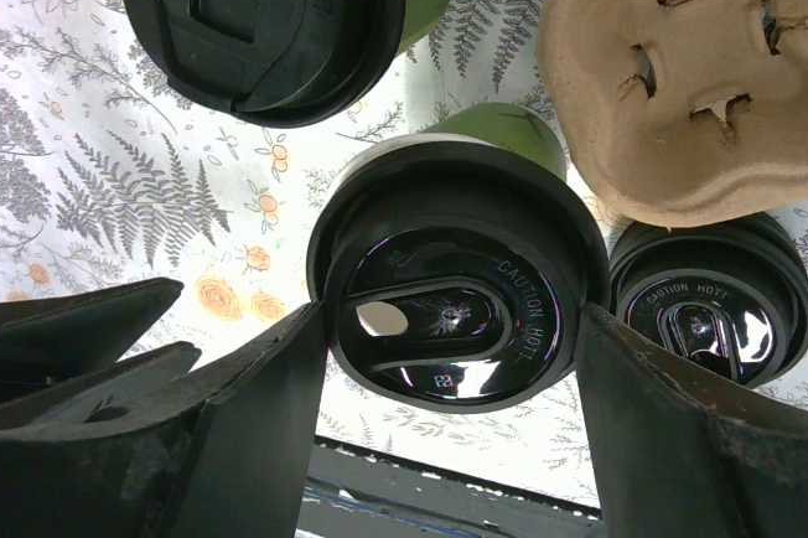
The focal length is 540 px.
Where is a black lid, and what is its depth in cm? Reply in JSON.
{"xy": [268, 20], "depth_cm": 14.6}
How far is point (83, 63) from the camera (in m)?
0.32
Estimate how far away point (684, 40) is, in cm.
20.4
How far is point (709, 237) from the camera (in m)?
0.23
